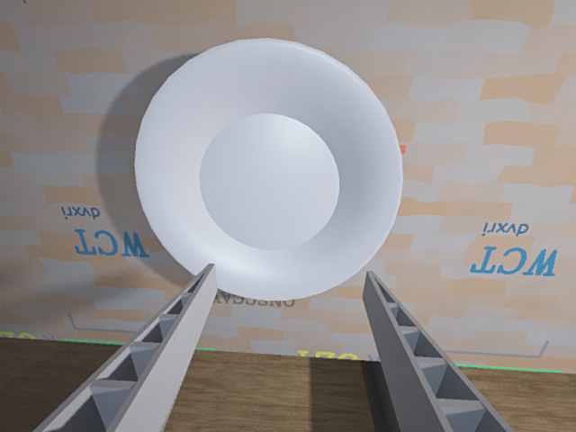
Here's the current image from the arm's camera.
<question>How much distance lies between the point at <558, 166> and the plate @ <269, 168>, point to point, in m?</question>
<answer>About 0.205 metres</answer>
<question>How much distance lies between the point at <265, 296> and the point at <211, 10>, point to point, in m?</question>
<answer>About 0.206 metres</answer>
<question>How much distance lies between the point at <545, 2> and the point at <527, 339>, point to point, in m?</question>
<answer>About 0.268 metres</answer>
